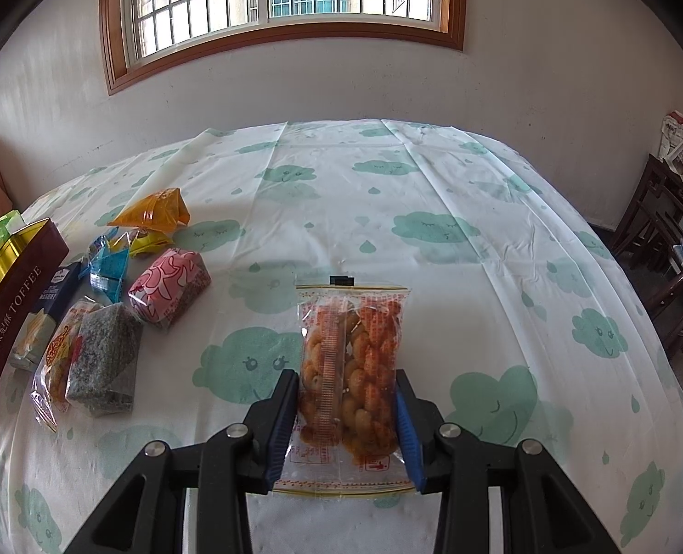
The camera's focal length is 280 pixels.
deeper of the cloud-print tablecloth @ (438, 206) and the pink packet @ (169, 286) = cloud-print tablecloth
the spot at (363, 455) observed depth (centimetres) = 9.0
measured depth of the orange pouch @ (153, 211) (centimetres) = 18.8
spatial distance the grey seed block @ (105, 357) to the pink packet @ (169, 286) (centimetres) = 5.6
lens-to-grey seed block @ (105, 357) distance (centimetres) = 10.1
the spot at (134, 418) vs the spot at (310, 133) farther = spot at (310, 133)
